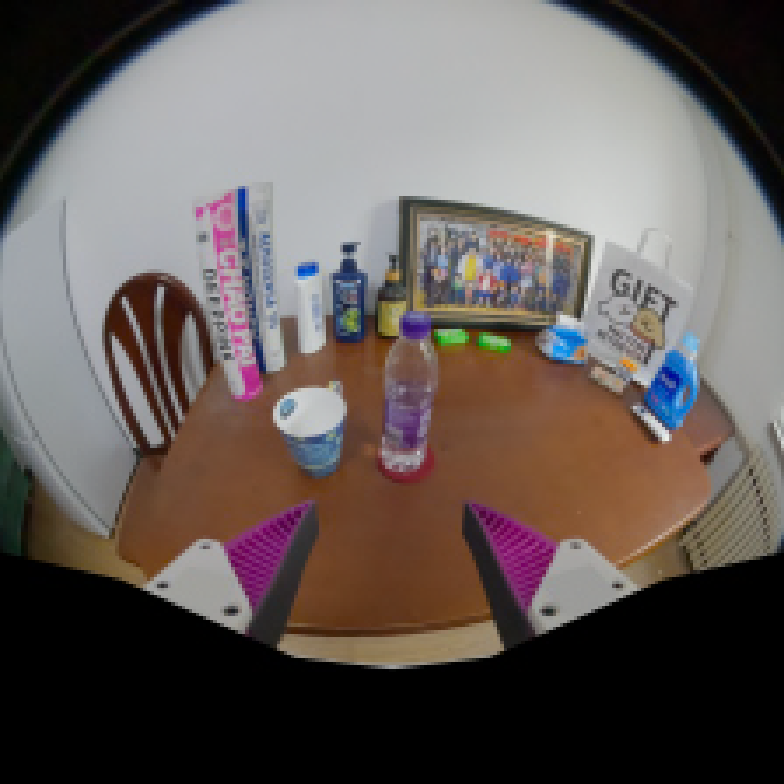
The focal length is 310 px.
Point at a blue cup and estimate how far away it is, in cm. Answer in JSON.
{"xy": [313, 421], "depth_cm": 42.4}
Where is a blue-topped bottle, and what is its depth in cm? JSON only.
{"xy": [348, 285], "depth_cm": 63.1}
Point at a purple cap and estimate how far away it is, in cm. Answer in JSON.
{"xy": [411, 323], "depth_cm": 29.9}
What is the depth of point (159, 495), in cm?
34.7
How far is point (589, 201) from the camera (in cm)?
69.1
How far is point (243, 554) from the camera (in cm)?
8.9
